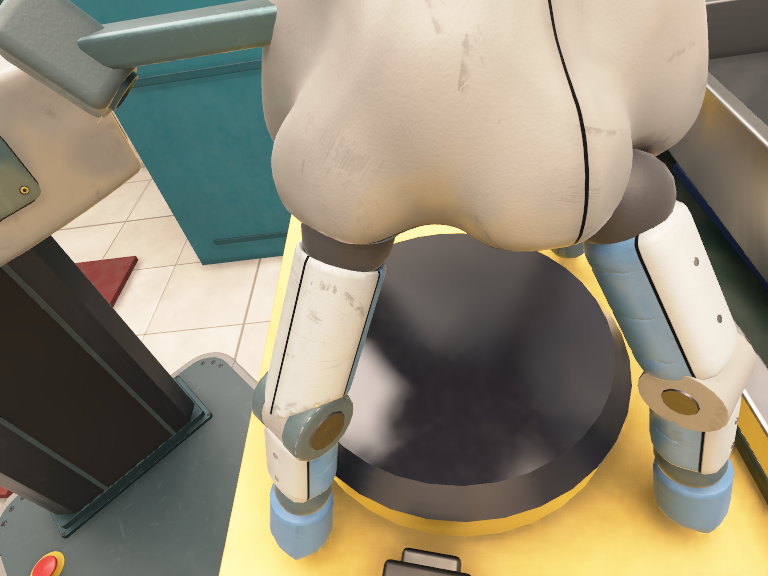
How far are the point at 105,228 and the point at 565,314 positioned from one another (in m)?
1.953

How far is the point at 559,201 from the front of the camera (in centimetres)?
7.9

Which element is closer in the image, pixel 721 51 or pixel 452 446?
pixel 452 446

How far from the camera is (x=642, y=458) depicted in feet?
0.589

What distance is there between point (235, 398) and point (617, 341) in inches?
29.86

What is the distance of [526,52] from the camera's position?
0.233ft

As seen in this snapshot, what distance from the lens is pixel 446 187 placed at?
0.270ft

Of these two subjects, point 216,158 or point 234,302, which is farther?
point 234,302

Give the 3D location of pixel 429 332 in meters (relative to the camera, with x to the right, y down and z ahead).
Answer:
(0.019, 0.019, 0.190)

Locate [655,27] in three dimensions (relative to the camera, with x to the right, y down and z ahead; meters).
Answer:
(0.050, -0.048, 0.082)

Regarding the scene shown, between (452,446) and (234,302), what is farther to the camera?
(234,302)

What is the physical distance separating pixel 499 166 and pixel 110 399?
2.391 feet

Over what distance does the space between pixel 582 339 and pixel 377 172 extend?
5.24 inches

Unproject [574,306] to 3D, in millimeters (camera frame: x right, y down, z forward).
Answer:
(81, 8, 192)

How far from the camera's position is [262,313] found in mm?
1313

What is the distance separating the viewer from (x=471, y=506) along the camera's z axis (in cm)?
14.8

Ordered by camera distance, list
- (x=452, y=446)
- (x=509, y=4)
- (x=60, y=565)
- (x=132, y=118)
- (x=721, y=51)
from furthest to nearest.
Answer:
(x=132, y=118)
(x=60, y=565)
(x=721, y=51)
(x=452, y=446)
(x=509, y=4)

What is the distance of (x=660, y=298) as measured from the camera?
10.2cm

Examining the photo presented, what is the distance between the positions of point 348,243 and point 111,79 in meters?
0.071

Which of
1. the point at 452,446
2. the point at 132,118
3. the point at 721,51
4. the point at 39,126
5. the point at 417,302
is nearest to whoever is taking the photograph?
the point at 452,446

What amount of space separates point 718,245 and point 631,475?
0.138 meters

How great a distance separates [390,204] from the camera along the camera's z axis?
8.8cm

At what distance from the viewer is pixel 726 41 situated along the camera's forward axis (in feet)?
0.989
